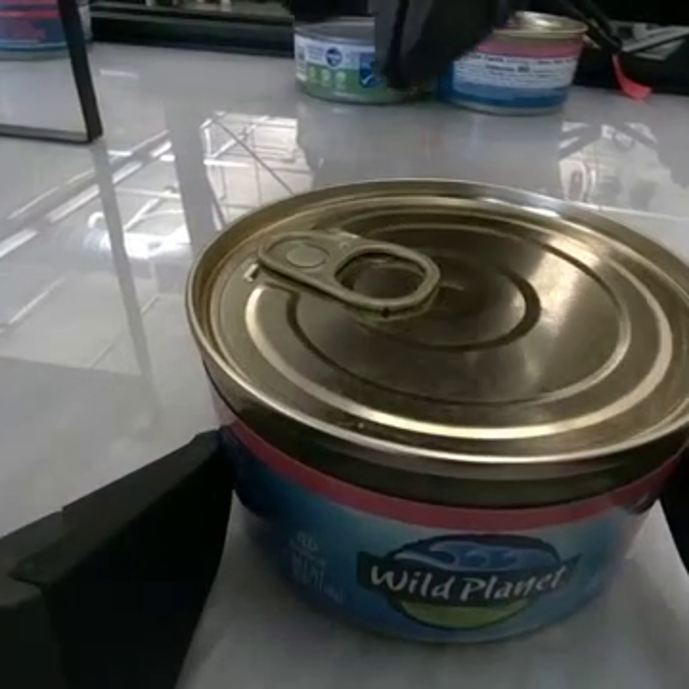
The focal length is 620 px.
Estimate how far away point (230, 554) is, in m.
0.110
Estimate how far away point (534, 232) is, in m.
0.122
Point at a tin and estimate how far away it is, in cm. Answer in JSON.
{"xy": [511, 77], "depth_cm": 34.4}
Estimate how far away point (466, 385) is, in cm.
8.6
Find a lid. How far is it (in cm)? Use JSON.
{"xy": [444, 316], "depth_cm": 10.0}
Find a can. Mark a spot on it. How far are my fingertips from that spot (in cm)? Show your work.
Where the fingertips would meet: at (449, 460), depth ≈ 11.0 cm
Can: at (469, 347), depth ≈ 9.4 cm
Ahead = object depth − fingertip depth = 9.4 − 11.0 = -1.6 cm
Right of the fingertips ≈ 0.2 cm
Down from the fingertips ≈ -2.0 cm
Distance = √(ahead² + right² + down²) = √((-1.6)² + 0.2² + (-2.0)²) = 2.6 cm
